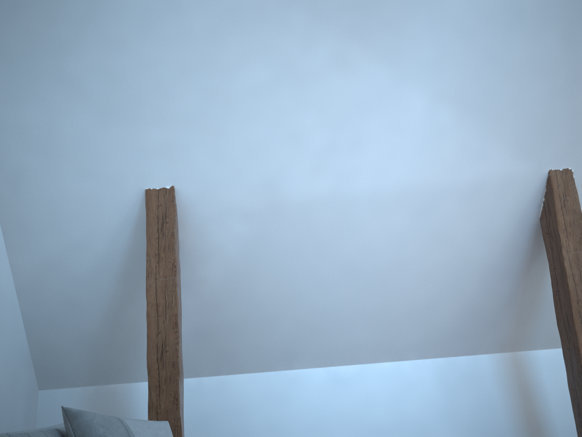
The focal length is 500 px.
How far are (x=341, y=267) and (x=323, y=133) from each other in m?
0.79

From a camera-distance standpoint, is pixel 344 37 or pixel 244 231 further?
pixel 244 231

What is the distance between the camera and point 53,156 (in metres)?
2.52

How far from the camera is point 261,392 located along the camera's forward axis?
3062 mm

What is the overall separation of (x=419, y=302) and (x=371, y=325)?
12.6 inches

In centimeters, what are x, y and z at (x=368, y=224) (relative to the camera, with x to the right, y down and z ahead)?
(43, 3, 283)

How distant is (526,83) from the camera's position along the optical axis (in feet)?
8.69

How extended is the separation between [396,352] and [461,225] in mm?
899

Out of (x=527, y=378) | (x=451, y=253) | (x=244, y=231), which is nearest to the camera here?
(x=244, y=231)

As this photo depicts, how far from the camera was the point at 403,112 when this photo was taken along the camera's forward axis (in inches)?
104

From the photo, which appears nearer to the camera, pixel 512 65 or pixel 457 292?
pixel 512 65

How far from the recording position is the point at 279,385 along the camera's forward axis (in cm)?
308

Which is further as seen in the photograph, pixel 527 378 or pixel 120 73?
pixel 527 378

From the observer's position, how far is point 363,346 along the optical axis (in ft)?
10.2

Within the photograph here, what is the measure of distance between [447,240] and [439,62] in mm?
996

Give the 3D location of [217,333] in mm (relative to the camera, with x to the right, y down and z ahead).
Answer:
(-431, 679, 2973)

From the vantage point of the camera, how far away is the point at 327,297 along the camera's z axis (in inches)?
117

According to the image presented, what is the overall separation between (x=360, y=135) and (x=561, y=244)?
1.26 metres

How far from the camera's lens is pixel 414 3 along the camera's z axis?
2.45m

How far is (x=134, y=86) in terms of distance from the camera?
2.45 metres

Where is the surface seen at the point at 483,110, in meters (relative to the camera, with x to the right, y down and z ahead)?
(1.02, -0.57, 2.67)

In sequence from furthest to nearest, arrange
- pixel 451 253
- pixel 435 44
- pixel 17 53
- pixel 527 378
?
pixel 527 378 > pixel 451 253 > pixel 435 44 > pixel 17 53

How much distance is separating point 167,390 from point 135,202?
0.96 metres
